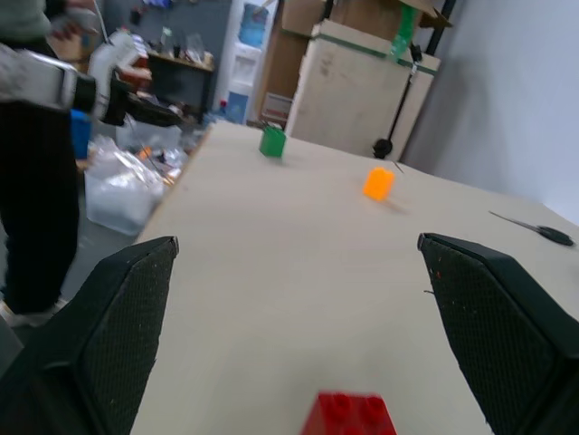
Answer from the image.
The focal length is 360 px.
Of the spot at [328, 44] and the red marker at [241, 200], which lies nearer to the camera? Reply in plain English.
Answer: I can't find the red marker in this picture.
Which lies at a shorter distance from the camera: the spot at [114, 337] or the red cube at [348, 413]? Reply in plain English.
Answer: The spot at [114, 337] and the red cube at [348, 413] differ in depth, and the closer of them is the spot at [114, 337].
